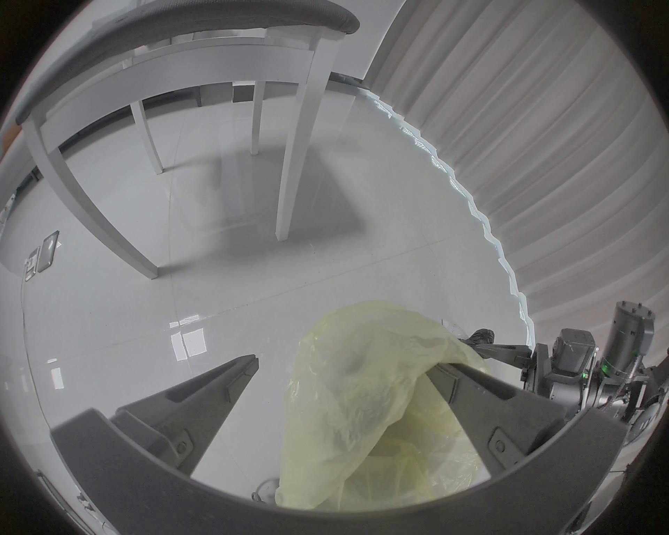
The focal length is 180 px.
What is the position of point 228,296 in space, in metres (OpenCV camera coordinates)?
(-0.232, 0.061, 0.360)

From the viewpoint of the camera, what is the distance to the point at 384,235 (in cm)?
57.8

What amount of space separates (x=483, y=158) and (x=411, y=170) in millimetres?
521

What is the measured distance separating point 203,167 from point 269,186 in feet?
0.805

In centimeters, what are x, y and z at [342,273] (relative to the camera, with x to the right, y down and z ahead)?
(2.1, 1.1, 47.4)

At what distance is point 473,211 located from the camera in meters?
0.973

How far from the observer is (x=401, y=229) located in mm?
620

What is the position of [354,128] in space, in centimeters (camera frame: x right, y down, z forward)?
(11.0, -78.0, 84.5)

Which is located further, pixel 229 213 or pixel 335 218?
pixel 335 218

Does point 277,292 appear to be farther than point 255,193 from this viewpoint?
No

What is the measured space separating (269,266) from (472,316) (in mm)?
749

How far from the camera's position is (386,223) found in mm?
606

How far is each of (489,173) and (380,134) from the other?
73.0 cm

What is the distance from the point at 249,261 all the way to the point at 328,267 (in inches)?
7.70

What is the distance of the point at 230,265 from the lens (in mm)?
386

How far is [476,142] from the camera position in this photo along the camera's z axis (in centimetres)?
81.8

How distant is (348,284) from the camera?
18.41 inches

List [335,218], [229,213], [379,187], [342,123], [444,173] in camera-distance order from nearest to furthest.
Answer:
[229,213]
[335,218]
[379,187]
[342,123]
[444,173]

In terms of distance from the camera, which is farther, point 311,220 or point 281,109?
point 281,109

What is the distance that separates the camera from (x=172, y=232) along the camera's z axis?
0.359 m

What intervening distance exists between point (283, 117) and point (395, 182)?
0.622 metres

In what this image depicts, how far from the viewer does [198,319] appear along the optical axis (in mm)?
320

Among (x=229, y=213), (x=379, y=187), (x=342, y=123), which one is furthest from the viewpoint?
(x=342, y=123)
